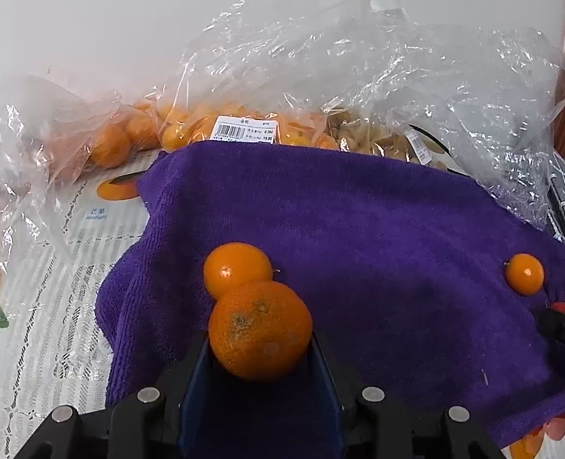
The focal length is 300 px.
What's the z-distance of the tangerine located at (261, 329) from the camera?
9.8 centimetres

Would you say the spot at (350, 19) lies more than 20 centimetres from where the camera is? Write 1 for yes and 0 for no.
1

Along the viewing direction, how far away is the spot at (245, 303)?
10.5 centimetres

Estimate depth: the spot at (179, 308).
12.4 centimetres

